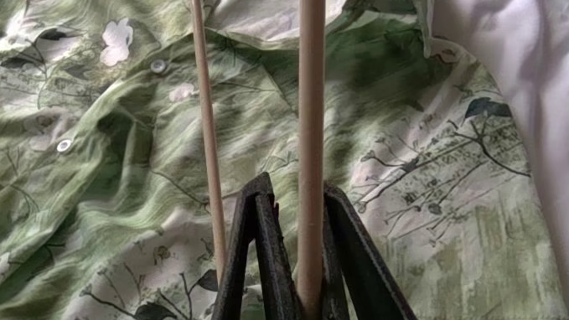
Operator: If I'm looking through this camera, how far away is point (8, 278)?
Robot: ~0.342 m.
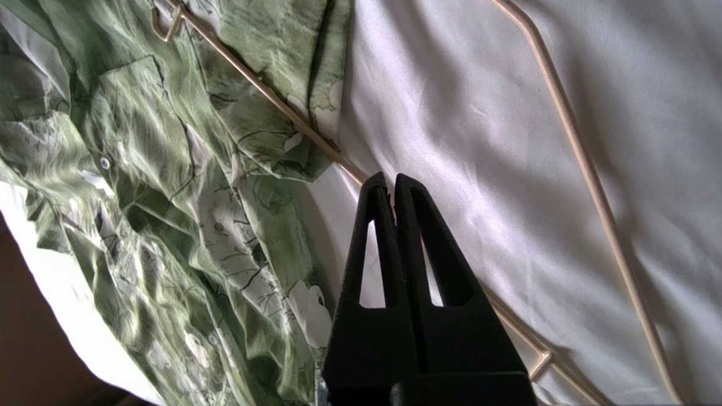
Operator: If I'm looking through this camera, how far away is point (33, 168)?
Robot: ~0.478 m.
